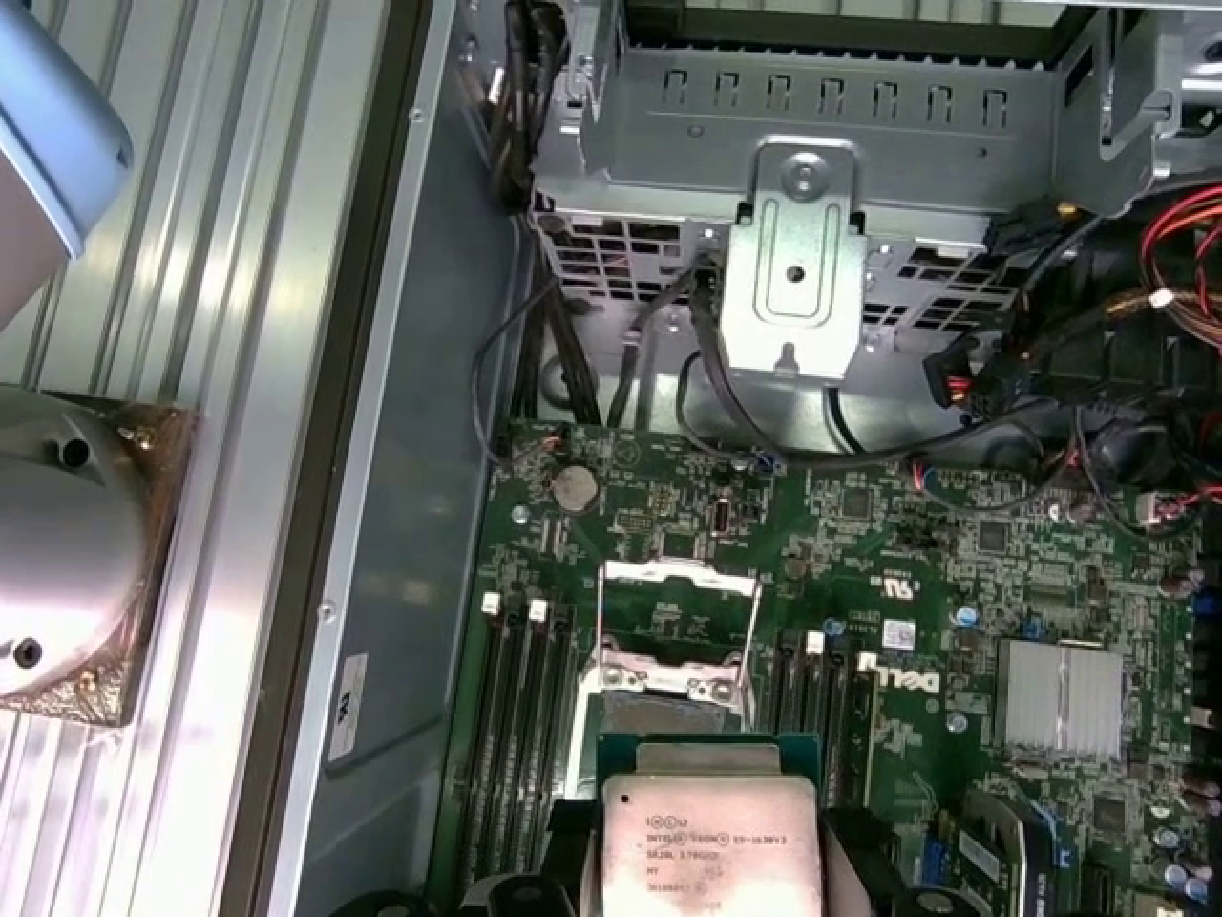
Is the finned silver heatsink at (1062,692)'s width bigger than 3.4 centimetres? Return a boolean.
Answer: True
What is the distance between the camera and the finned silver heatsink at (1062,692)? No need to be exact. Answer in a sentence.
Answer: The distance from the camera to the finned silver heatsink at (1062,692) comes out to 30 centimetres.
